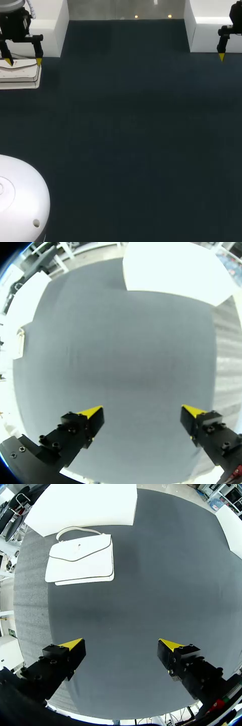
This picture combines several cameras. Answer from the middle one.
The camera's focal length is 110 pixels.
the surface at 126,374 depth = 0.325 m
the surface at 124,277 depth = 0.277 m
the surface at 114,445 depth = 0.324 m
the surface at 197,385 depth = 0.279 m
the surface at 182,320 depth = 0.298 m
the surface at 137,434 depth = 0.310 m
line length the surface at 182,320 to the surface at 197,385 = 0.230 m
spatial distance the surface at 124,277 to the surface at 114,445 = 0.601 m
